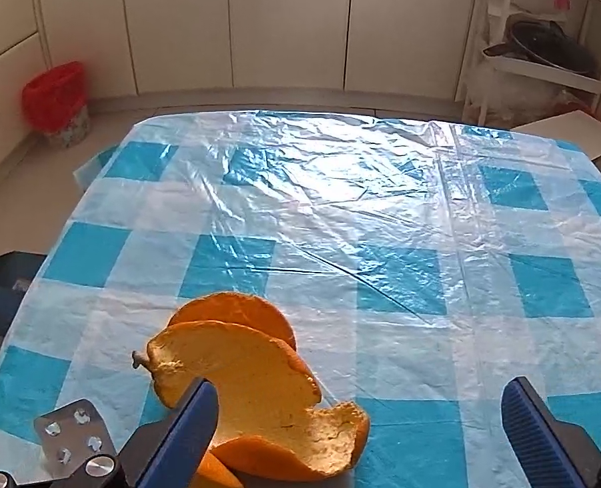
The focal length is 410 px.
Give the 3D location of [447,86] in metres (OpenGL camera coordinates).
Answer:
(0.466, 0.527, -1.219)

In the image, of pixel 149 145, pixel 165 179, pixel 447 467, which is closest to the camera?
pixel 447 467

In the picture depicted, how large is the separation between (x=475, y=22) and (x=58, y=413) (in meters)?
1.324

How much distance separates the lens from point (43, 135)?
1210mm

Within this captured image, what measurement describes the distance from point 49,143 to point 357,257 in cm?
141.4

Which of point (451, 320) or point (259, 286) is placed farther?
point (259, 286)

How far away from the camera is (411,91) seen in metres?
1.257

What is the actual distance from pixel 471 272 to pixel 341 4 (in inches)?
43.56

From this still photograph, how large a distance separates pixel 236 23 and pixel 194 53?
18.2cm

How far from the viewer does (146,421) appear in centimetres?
19.0

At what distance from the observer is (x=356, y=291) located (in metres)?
0.250

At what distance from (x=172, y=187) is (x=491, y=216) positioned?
25.8cm

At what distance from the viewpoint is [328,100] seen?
1.325 metres

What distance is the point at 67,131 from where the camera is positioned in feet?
4.014

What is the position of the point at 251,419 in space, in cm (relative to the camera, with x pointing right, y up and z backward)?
(-2.6, -8.4, -18.5)

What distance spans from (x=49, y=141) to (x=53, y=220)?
0.443 m

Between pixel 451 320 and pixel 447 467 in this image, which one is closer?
pixel 447 467

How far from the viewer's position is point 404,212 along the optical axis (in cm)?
30.2

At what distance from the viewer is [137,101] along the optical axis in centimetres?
137.4

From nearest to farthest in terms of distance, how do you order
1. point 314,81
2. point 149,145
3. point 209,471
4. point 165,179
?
1. point 209,471
2. point 165,179
3. point 149,145
4. point 314,81

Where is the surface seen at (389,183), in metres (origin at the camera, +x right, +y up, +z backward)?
(0.072, 0.050, -0.327)

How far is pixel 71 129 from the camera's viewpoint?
122.8cm

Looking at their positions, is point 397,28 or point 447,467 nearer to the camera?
point 447,467
